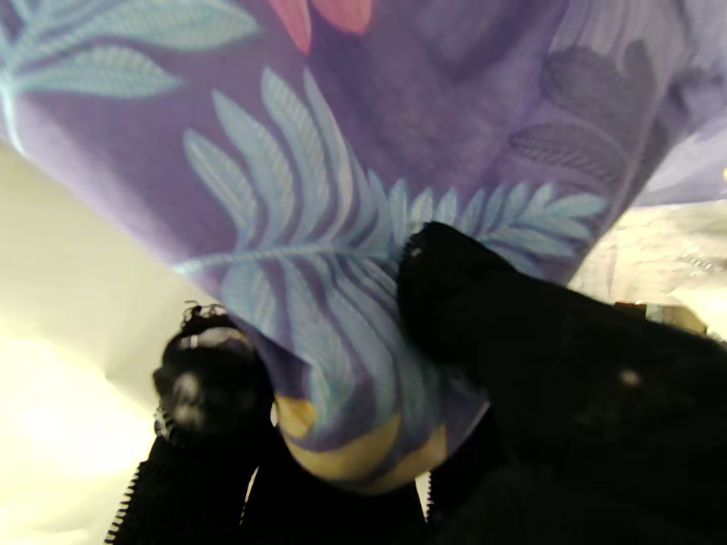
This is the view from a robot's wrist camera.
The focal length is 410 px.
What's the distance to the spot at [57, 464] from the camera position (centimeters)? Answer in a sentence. The range from the camera to the spot at [57, 464] is 50.2 cm.
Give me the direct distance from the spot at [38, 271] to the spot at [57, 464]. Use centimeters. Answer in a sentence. Between the spot at [38, 271] and the spot at [57, 464], the distance is 24.3 cm.
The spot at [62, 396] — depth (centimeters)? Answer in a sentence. Relative to the camera, the spot at [62, 396] sits at a depth of 49.0 cm.
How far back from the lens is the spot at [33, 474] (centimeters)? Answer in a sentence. From the lens, the spot at [33, 474] is about 48.5 cm away.
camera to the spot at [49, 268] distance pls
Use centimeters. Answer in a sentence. The camera sees the spot at [49, 268] at a depth of 46.4 cm.
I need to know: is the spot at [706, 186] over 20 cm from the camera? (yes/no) yes
